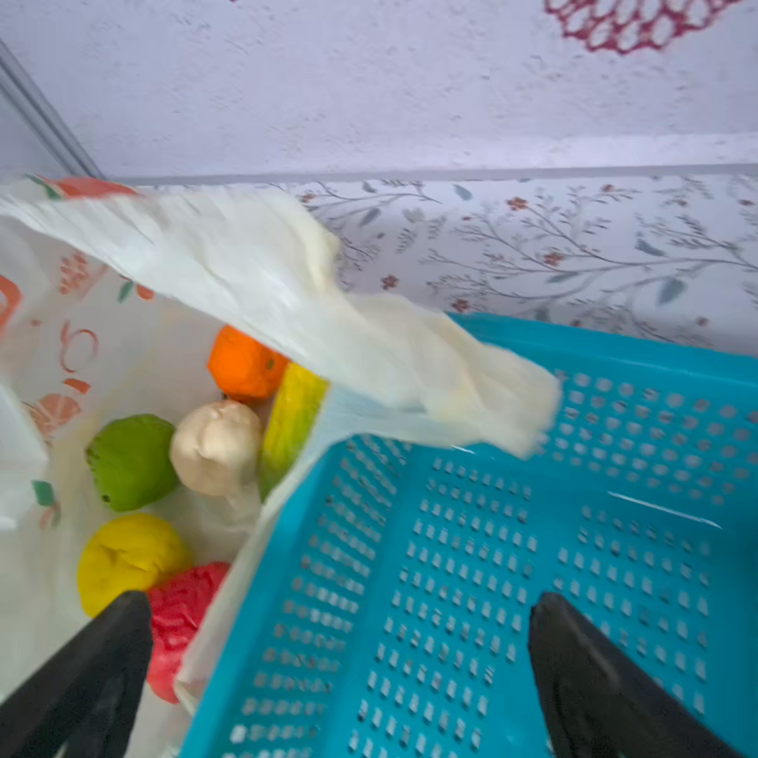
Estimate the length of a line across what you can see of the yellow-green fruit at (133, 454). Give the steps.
True span ≈ 6.6 cm
Opposite edges: (122, 419), (150, 503)
Span in pixels = √((150 − 122)² + (503 − 419)²) = 89 px
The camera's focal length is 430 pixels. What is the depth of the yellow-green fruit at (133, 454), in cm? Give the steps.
Distance from the camera = focal length × true span / span in pixels = 430 × 6.6 / 89 = 31.9 cm
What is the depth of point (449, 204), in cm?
45.0
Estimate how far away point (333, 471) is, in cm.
23.8
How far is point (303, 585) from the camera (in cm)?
22.6
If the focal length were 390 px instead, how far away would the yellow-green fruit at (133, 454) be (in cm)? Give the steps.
Distance from the camera = focal length × true span / span in pixels = 390 × 6.6 / 89 = 28.9 cm
